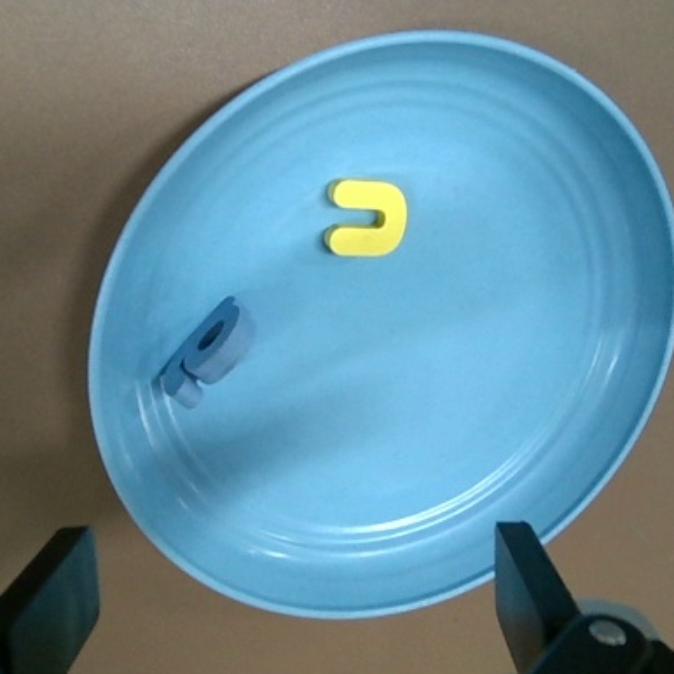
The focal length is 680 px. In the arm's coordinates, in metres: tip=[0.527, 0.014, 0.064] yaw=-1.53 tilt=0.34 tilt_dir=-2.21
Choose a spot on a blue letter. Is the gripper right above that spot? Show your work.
Blue letter: at (208, 353)
Going straight down, the gripper lands at: (255, 408)
Offset right in the image ≈ -0.014 m
Offset up in the image ≈ 0.029 m
Image right, in the arm's axes = (cos(yaw), sin(yaw)) = (cos(-1.53), sin(-1.53)) = (0.041, -0.999)
Image up, in the arm's axes = (-sin(yaw), cos(yaw)) = (0.999, 0.041)
Move = offset right * image right + offset up * image up = -0.014 * (0.041, -0.999) + 0.029 * (0.999, 0.041) = (0.028, 0.015) m
Goal = tip + move = (0.527, 0.014) + (0.028, 0.015) = (0.555, 0.029) m
Length of the move = sqrt(0.028^2 + 0.015^2) = 0.032 m
Lined up (within 0.02 m)? 0.032 >= 0.02, so no
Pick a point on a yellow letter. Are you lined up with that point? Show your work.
Yellow letter: at (395, 219)
Going straight down, the gripper lands at: (255, 408)
Offset right in the image ≈ 0.047 m
Offset up in the image ≈ 0.061 m
Image right, in the arm's axes = (cos(yaw), sin(yaw)) = (cos(-1.53), sin(-1.53)) = (0.041, -0.999)
Image up, in the arm's axes = (-sin(yaw), cos(yaw)) = (0.999, 0.041)
Move = offset right * image right + offset up * image up = 0.047 * (0.041, -0.999) + 0.061 * (0.999, 0.041) = (0.063, -0.044) m
Goal = tip + move = (0.527, 0.014) + (0.063, -0.044) = (0.590, -0.030) m
Length of the move = sqrt(0.063^2 + (-0.044)^2) = 0.077 m
Lined up (within 0.02 m)? 0.077 >= 0.02, so no
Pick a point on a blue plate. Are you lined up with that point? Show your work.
Blue plate: at (512, 444)
Going straight down, the gripper lands at: (255, 408)
Offset right in the image ≈ 0.097 m
Offset up in the image ≈ -0.031 m
Image right, in the arm's axes = (cos(yaw), sin(yaw)) = (cos(-1.53), sin(-1.53)) = (0.041, -0.999)
Image up, in the arm's axes = (-sin(yaw), cos(yaw)) = (0.999, 0.041)
Move = offset right * image right + offset up * image up = 0.097 * (0.041, -0.999) + (-0.031) * (0.999, 0.041) = (-0.027, -0.098) m
Goal = tip + move = (0.527, 0.014) + (-0.027, -0.098) = (0.500, -0.084) m
Length of the move = sqrt((-0.027)^2 + (-0.098)^2) = 0.102 m
Lined up (within 0.02 m)? 0.102 >= 0.02, so no
